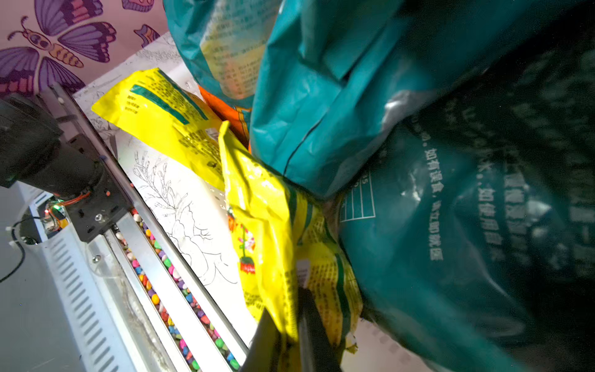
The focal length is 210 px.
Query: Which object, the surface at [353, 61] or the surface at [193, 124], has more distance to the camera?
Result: The surface at [193, 124].
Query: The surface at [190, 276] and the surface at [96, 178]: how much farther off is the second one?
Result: 6.3 cm.
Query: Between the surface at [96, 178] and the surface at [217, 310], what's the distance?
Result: 26.5 cm.
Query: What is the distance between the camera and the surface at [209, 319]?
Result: 22.7 cm.
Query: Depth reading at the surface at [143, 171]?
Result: 32.7 cm.
